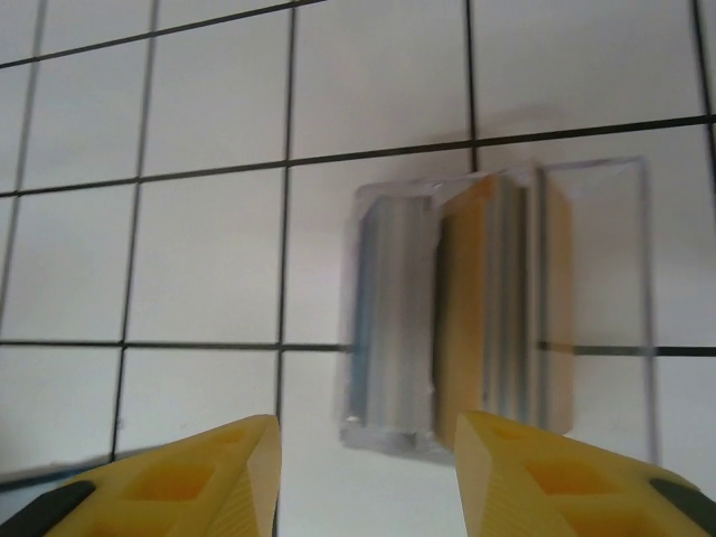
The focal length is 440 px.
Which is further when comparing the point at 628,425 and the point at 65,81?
the point at 65,81

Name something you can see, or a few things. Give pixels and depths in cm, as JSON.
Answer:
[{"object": "credit cards", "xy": [470, 303], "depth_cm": 14.9}]

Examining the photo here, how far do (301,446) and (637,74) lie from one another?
0.774ft

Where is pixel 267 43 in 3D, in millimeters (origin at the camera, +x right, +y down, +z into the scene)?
(-53, -136, 259)

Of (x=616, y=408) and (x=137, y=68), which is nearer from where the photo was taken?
(x=616, y=408)

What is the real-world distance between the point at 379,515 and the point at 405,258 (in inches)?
4.86

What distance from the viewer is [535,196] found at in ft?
0.503

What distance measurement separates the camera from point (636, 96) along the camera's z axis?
19.9cm

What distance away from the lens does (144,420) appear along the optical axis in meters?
0.242

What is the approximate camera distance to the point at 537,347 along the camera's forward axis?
142mm

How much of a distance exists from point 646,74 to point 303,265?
18.4 centimetres

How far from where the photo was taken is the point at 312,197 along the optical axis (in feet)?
0.773

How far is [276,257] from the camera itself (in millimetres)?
236

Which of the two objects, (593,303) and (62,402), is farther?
(62,402)

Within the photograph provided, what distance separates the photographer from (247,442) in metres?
0.076

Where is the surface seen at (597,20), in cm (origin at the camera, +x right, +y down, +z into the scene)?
(11.5, -12.1, 20.9)

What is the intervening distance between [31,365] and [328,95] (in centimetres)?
24.3

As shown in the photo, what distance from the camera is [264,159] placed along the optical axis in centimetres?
24.7
